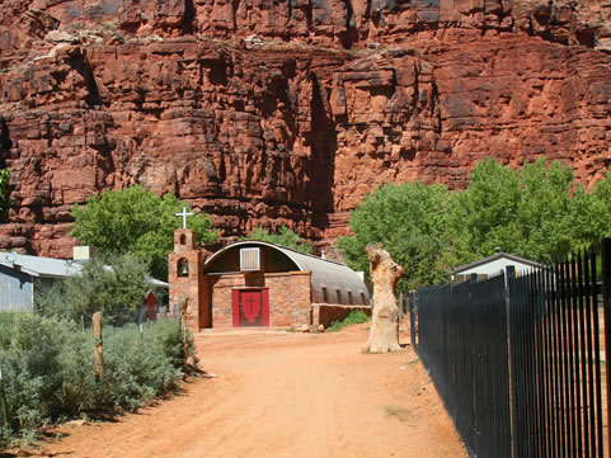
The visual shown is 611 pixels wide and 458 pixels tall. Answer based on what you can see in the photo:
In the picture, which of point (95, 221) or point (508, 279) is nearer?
point (508, 279)

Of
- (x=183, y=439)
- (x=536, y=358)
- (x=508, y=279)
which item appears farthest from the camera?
(x=183, y=439)

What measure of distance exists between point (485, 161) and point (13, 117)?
4065 centimetres

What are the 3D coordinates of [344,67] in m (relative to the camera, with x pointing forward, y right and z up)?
(77.63, 3.78, 15.82)

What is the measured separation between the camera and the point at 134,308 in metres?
30.5

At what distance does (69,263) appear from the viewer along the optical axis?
40.3 meters

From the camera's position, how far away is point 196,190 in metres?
65.9

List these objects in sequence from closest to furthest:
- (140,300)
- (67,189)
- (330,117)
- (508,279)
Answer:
(508,279) < (140,300) < (67,189) < (330,117)

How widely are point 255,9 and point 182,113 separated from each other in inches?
659

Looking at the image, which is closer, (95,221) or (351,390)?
(351,390)

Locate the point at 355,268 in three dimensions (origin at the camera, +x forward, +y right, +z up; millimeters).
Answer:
(56794, 3576, -2896)

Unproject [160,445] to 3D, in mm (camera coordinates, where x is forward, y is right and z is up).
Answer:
(10082, -1933, -2900)

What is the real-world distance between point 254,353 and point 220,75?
160 feet

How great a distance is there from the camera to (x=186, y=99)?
69195mm

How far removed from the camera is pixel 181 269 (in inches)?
1608

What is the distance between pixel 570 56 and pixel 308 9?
26597 mm

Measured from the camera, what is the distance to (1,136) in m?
67.3

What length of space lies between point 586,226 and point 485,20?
39.0m

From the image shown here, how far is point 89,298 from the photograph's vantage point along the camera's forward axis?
29893 millimetres

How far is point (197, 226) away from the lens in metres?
59.3

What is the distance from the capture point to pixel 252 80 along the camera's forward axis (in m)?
72.4

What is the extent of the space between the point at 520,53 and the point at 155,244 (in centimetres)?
4467

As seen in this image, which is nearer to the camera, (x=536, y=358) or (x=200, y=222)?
(x=536, y=358)
